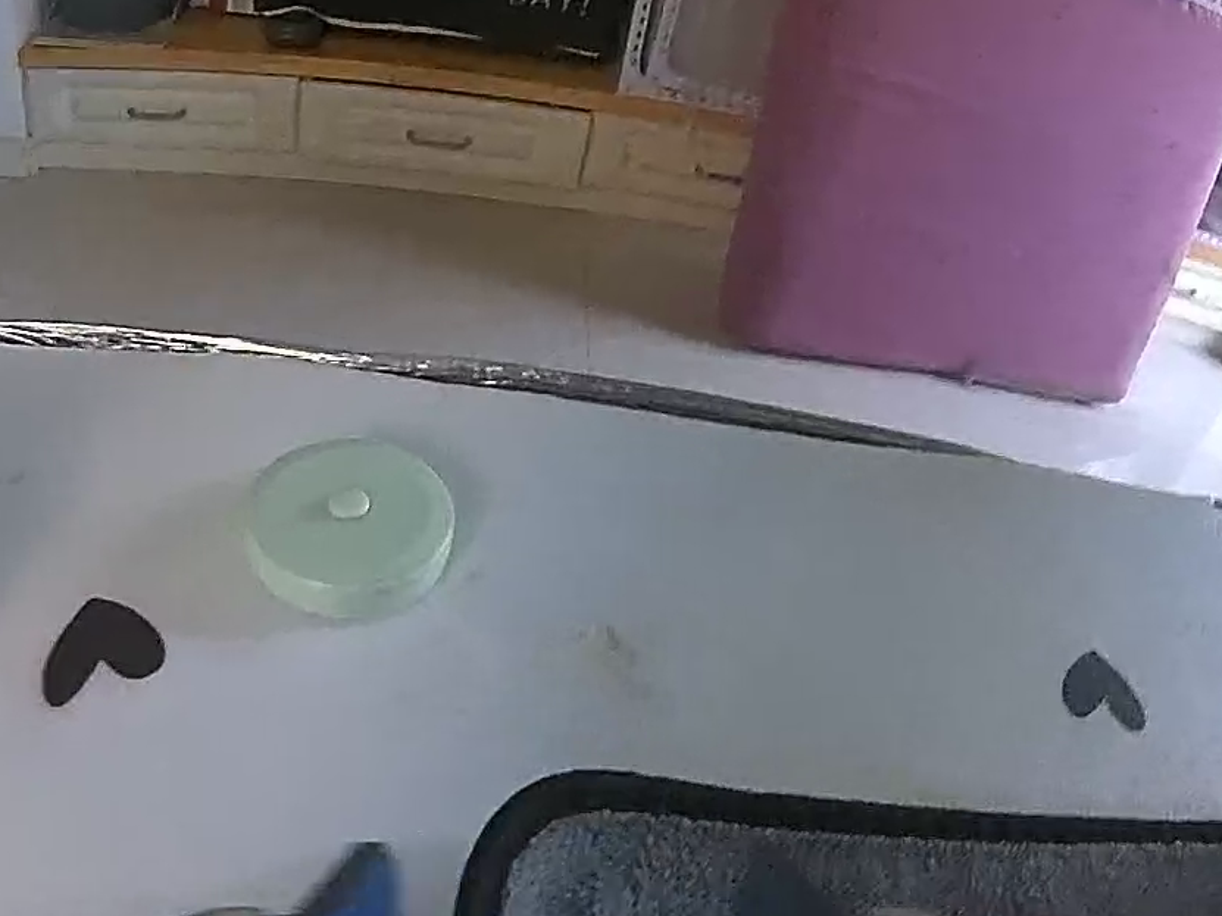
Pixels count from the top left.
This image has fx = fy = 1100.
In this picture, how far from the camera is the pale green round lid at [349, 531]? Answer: Roughly 252 mm.
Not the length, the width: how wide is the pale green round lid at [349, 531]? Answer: Roughly 51 mm.
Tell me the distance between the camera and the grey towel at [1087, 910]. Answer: Roughly 221 mm.
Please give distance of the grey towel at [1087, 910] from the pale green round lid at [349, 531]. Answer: Roughly 190 mm.
